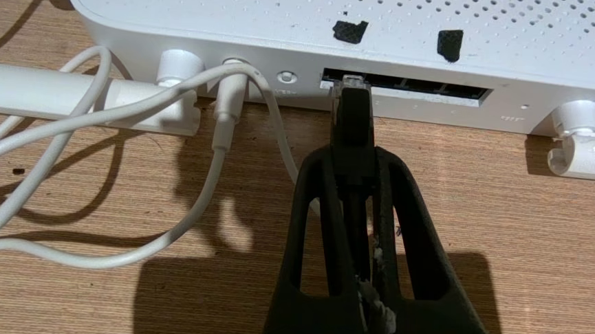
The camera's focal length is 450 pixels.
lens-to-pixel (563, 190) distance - 15.9 centimetres
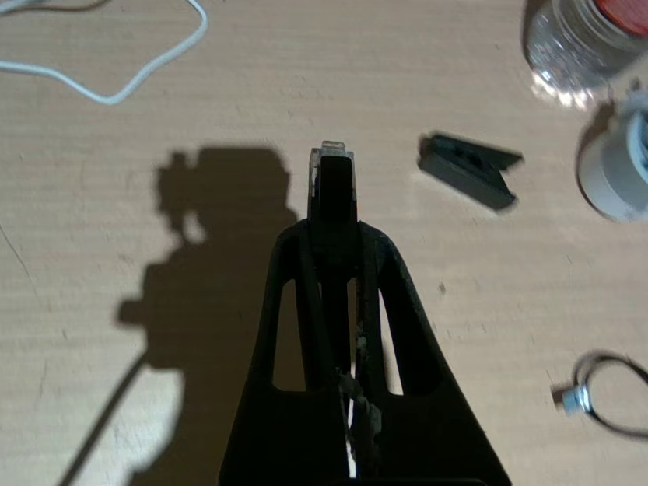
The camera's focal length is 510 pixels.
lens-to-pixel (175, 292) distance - 27.3 centimetres
